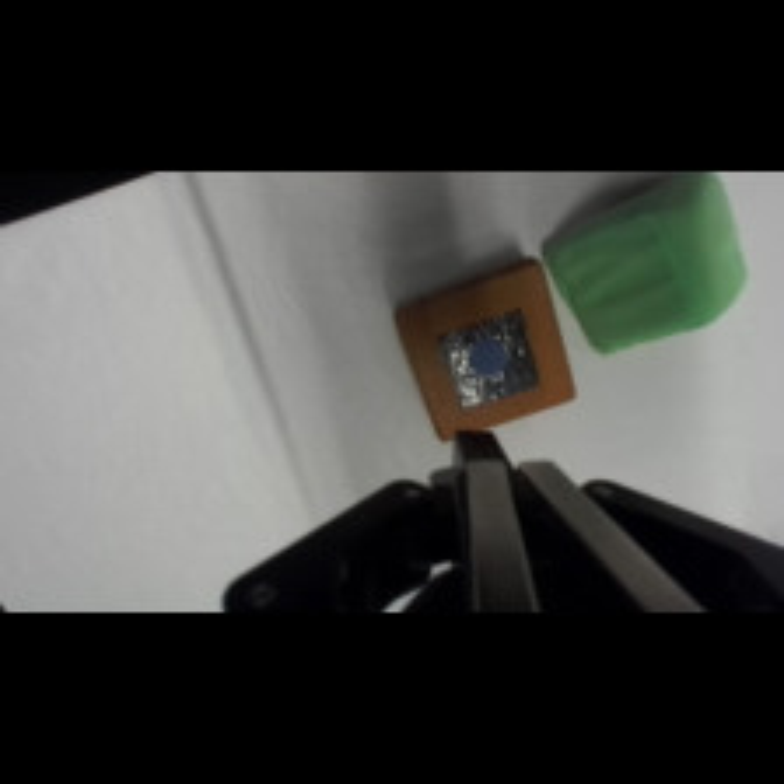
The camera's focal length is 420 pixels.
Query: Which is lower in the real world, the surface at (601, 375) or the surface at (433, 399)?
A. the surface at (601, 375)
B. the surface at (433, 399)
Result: A
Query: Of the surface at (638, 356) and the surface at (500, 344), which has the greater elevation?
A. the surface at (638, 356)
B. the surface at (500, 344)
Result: B
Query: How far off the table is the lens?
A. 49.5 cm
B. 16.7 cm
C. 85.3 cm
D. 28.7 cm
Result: D
